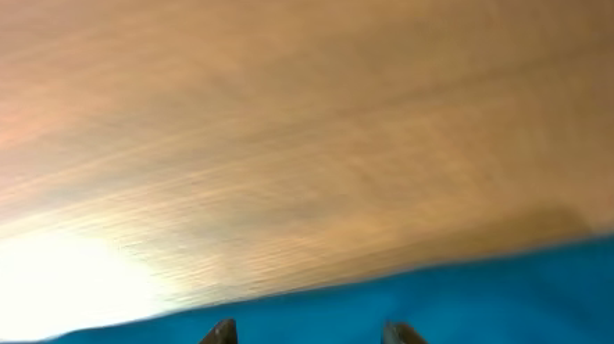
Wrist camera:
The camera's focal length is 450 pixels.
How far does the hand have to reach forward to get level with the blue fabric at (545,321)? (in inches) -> 2.8in
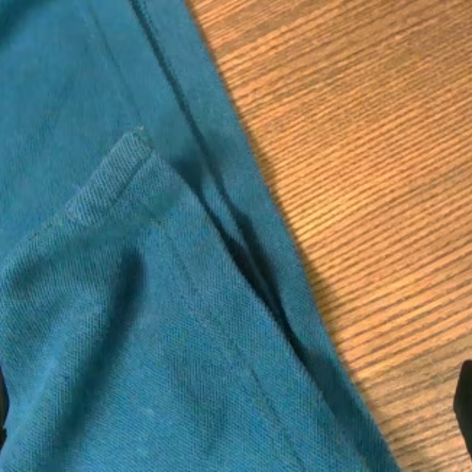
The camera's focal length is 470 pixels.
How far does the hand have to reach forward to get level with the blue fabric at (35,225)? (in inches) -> 4.1in
